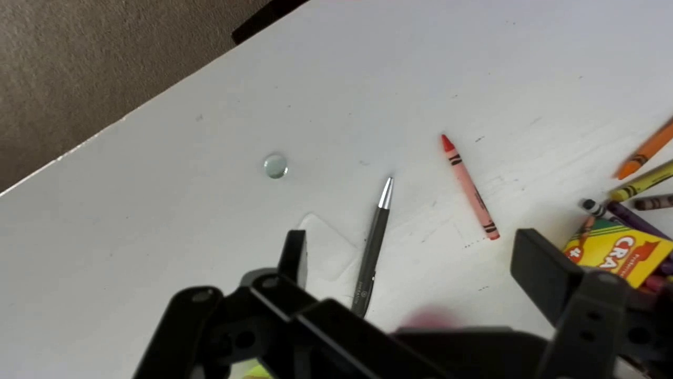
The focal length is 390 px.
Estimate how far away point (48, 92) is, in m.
1.17
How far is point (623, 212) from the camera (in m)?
0.29
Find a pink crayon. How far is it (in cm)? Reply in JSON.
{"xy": [459, 167], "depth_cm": 29.9}
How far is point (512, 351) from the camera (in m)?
0.09
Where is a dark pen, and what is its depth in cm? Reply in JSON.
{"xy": [375, 240], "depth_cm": 30.7}
